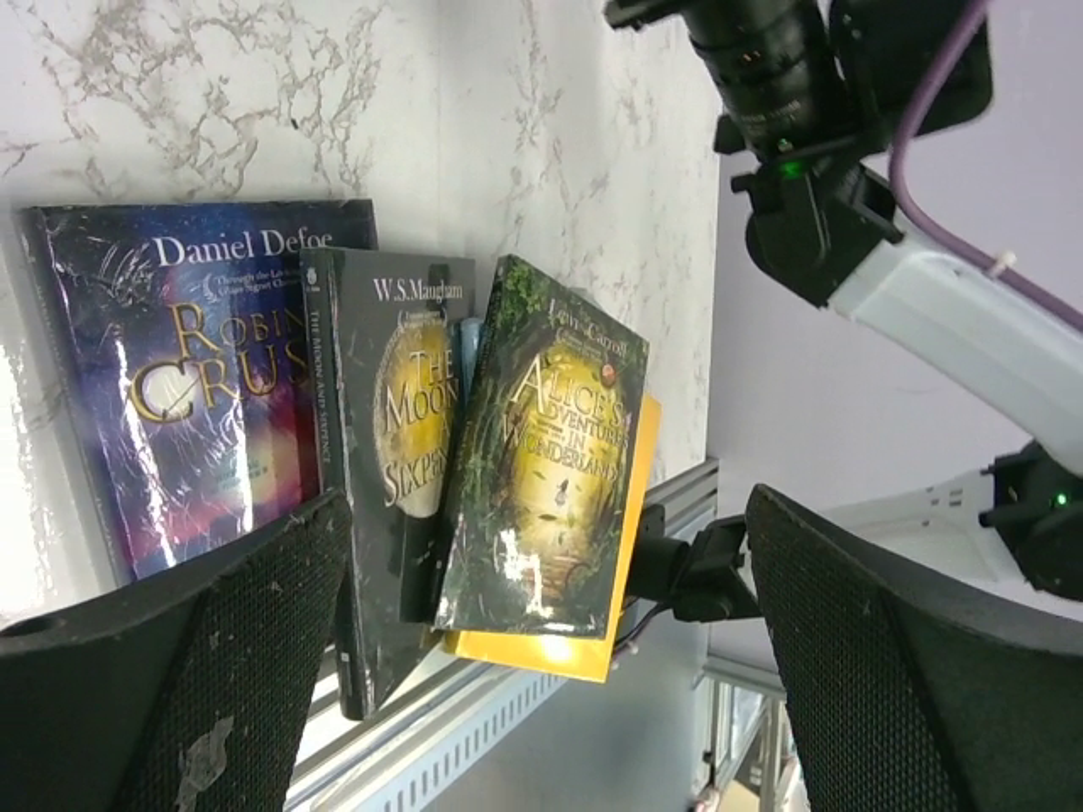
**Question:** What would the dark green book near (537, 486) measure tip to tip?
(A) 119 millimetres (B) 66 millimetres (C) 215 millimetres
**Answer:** (C) 215 millimetres

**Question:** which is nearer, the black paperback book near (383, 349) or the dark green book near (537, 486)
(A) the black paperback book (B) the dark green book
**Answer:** (A) the black paperback book

